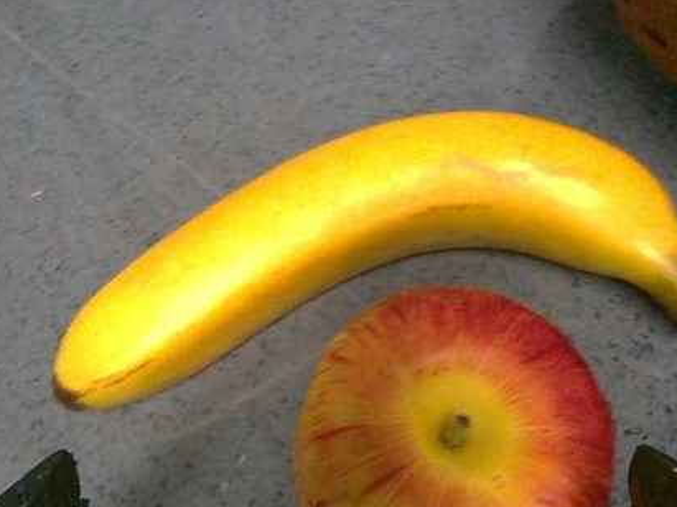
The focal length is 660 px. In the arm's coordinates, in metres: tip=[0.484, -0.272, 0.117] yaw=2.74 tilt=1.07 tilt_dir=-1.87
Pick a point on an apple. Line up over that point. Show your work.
Apple: at (453, 450)
Going straight down, the gripper lands at: (347, 500)
Gap right in the image ~ 0.020 m
Gap up in the image ~ 0.009 m
Image right, in the arm's axes = (cos(yaw), sin(yaw)) = (cos(2.74), sin(2.74)) = (-0.920, 0.391)
Image up, in the arm's axes = (-sin(yaw), cos(yaw)) = (-0.391, -0.920)
Move = gap right * image right + gap up * image up = 0.020 * (-0.920, 0.391) + 0.009 * (-0.391, -0.920) = (-0.022, 0.000) m
Goal = tip + move = (0.484, -0.272) + (-0.022, 0.000) = (0.462, -0.272) m
Length of the move = sqrt((-0.022)**2 + 0.000**2) = 0.022 m
Lined up before the move (within 0.02 m)? 0.022 >= 0.02, so no
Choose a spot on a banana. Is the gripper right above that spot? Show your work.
Banana: at (381, 236)
Going straight down, the gripper lands at: (347, 500)
Gap right in the image ~ 0.011 m
Gap up in the image ~ 0.084 m
Image right, in the arm's axes = (cos(yaw), sin(yaw)) = (cos(2.74), sin(2.74)) = (-0.920, 0.391)
Image up, in the arm's axes = (-sin(yaw), cos(yaw)) = (-0.391, -0.920)
Move = gap right * image right + gap up * image up = 0.011 * (-0.920, 0.391) + 0.084 * (-0.391, -0.920) = (-0.043, -0.073) m
Goal = tip + move = (0.484, -0.272) + (-0.043, -0.073) = (0.441, -0.345) m
Length of the move = sqrt((-0.043)**2 + (-0.073)**2) = 0.085 m
Lined up (within 0.02 m)? 0.085 >= 0.02, so no
